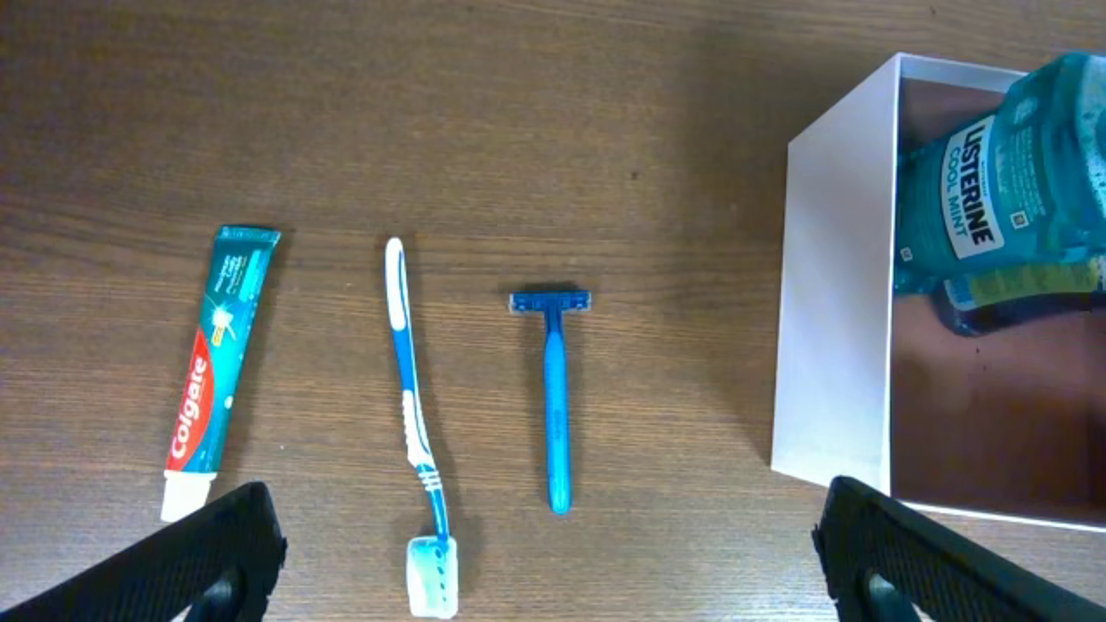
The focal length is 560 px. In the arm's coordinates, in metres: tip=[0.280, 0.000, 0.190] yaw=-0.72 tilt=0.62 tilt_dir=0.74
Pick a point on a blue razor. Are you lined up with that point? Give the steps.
Blue razor: pixel (550, 303)
Going straight down, the gripper lands at: (520, 438)
Error right in the image ~ 0.014 m
Error up in the image ~ 0.070 m
Image right, in the arm's axes = (cos(yaw), sin(yaw)) = (cos(-0.72), sin(-0.72)) = (0.752, -0.659)
Image up, in the arm's axes = (-sin(yaw), cos(yaw)) = (0.659, 0.752)
Move = error right * image right + error up * image up = 0.014 * (0.752, -0.659) + 0.070 * (0.659, 0.752) = (0.057, 0.043) m
New position = tip + move = (0.280, 0.000) + (0.057, 0.043) = (0.337, 0.043) m
Distance to move = sqrt(0.057**2 + 0.043**2) = 0.071 m
Lined up (within 0.02 m)? 0.071 >= 0.02, so no
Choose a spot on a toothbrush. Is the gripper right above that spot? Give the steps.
Toothbrush: pixel (432, 550)
Going straight down, the gripper lands at: (520, 438)
Error right in the image ~ -0.041 m
Error up in the image ~ -0.053 m
Image right, in the arm's axes = (cos(yaw), sin(yaw)) = (cos(-0.72), sin(-0.72)) = (0.752, -0.659)
Image up, in the arm's axes = (-sin(yaw), cos(yaw)) = (0.659, 0.752)
Move = error right * image right + error up * image up = -0.041 * (0.752, -0.659) + (-0.053) * (0.659, 0.752) = (-0.066, -0.013) m
New position = tip + move = (0.280, 0.000) + (-0.066, -0.013) = (0.214, -0.013) m
Distance to move = sqrt((-0.066)**2 + (-0.013)**2) = 0.067 m
Lined up (within 0.02 m)? 0.067 >= 0.02, so no
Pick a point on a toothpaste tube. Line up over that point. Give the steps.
Toothpaste tube: pixel (244, 242)
Going straight down, the gripper lands at: (520, 438)
Error right in the image ~ -0.144 m
Error up in the image ~ 0.097 m
Image right, in the arm's axes = (cos(yaw), sin(yaw)) = (cos(-0.72), sin(-0.72)) = (0.752, -0.659)
Image up, in the arm's axes = (-sin(yaw), cos(yaw)) = (0.659, 0.752)
Move = error right * image right + error up * image up = -0.144 * (0.752, -0.659) + 0.097 * (0.659, 0.752) = (-0.044, 0.168) m
New position = tip + move = (0.280, 0.000) + (-0.044, 0.168) = (0.236, 0.168) m
Distance to move = sqrt((-0.044)**2 + 0.168**2) = 0.174 m
Lined up to begin with (within 0.02 m)? 0.174 >= 0.02, so no
